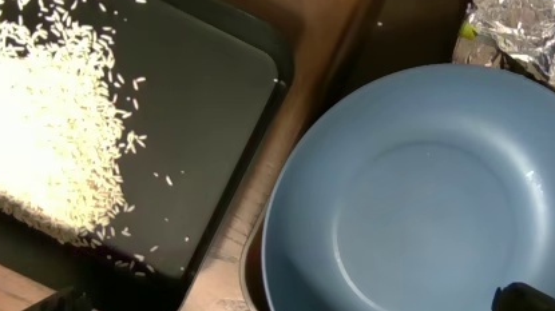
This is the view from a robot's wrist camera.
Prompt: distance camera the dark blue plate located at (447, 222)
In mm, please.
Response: approximately 275 millimeters

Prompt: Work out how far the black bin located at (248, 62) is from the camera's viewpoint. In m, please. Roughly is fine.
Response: approximately 0.27 meters

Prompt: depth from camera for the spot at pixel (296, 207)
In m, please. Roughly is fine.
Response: approximately 0.25 meters

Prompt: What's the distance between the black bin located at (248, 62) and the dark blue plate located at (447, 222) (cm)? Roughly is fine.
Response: approximately 16 centimeters

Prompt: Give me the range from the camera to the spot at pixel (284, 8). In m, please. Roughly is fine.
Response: approximately 0.27 meters

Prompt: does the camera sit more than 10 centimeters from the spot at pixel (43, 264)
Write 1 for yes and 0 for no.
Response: 1

